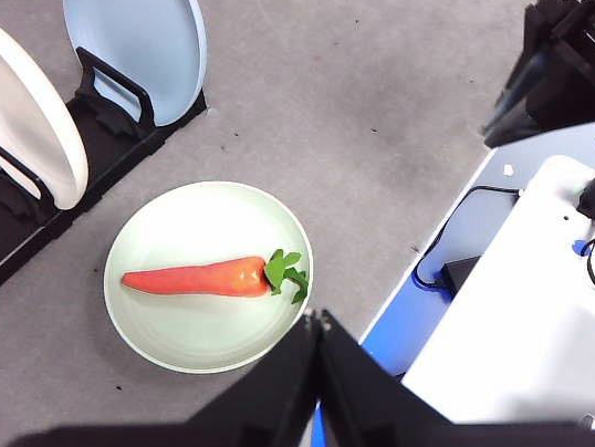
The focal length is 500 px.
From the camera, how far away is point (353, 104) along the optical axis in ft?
2.05

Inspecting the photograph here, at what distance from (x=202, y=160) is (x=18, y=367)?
0.28 meters

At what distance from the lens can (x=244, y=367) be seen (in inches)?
18.83

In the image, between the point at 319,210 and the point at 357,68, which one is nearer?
the point at 319,210

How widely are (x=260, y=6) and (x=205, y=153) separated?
0.25 m

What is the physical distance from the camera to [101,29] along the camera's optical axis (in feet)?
1.87

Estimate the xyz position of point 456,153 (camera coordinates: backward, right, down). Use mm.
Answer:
(-594, 189, -84)

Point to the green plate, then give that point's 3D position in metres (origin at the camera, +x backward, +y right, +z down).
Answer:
(209,333), at (-0.481, -0.083, 0.105)

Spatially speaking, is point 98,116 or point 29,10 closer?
point 98,116

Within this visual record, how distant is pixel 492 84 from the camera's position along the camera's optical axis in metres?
0.65

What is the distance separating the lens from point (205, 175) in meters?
0.57

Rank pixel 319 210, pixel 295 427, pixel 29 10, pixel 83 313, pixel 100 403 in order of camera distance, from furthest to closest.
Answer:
pixel 29 10 > pixel 319 210 > pixel 83 313 > pixel 100 403 > pixel 295 427

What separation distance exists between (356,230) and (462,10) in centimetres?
39.1

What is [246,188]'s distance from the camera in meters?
0.52

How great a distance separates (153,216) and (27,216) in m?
0.13

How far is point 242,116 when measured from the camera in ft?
2.01

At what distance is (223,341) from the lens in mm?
478

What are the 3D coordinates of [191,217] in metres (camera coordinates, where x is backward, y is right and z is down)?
(-0.528, -0.110, -0.006)
